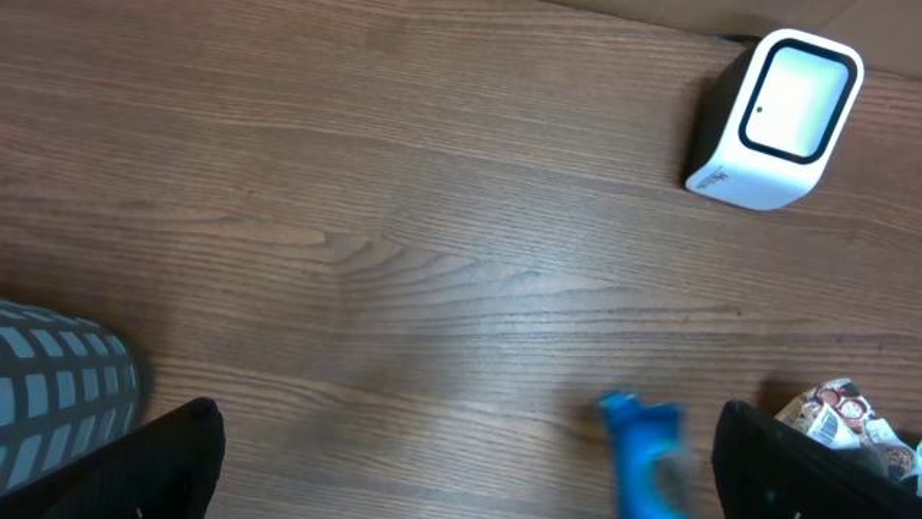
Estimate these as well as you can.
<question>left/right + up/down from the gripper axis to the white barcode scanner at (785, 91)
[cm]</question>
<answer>Right by 25.1 cm; up by 3.2 cm</answer>
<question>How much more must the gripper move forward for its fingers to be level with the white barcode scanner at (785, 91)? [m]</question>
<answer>Around 0.312 m</answer>
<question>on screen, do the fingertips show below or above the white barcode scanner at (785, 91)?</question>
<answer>Below</answer>
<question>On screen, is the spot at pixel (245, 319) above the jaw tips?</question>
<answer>Yes</answer>
